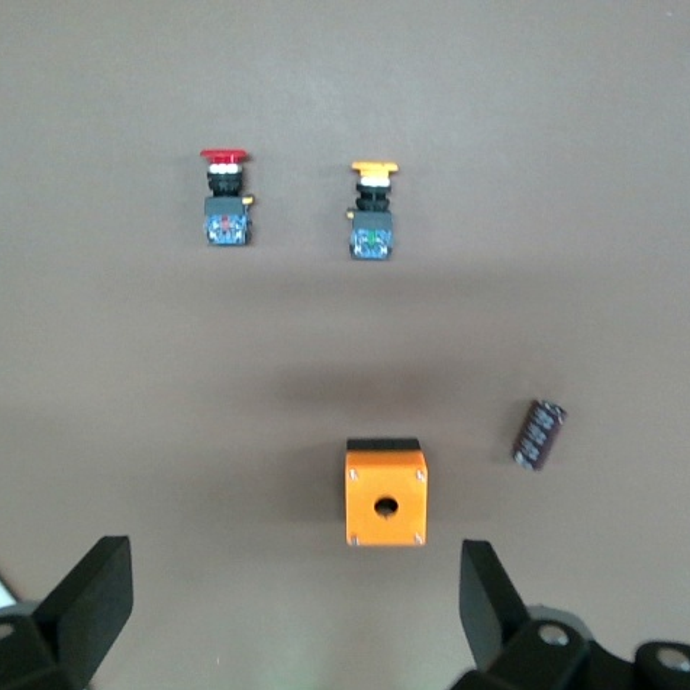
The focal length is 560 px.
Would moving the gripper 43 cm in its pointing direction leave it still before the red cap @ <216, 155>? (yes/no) No
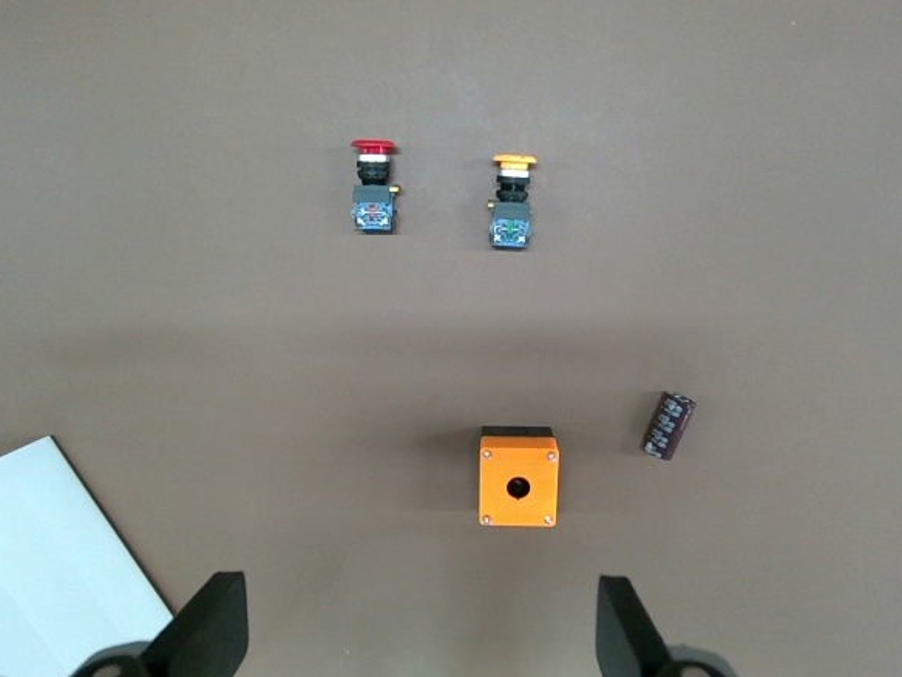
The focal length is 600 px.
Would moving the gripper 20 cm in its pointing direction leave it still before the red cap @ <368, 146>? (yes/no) Yes
